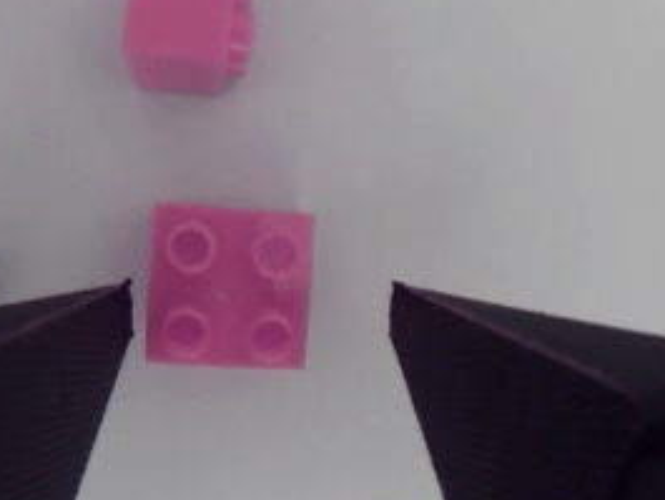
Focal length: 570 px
the spot at pixel <13, 423> vs the pink brick seen at <229, 285> closest: the spot at pixel <13, 423>
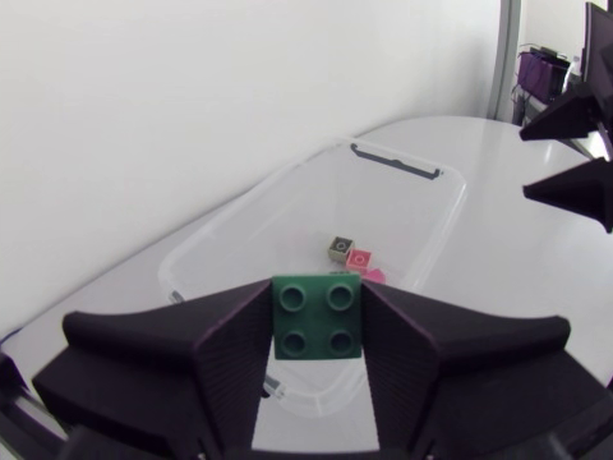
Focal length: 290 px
the spot at pixel <484, 115> vs the spot at pixel <150, 198> closest: the spot at pixel <150, 198>
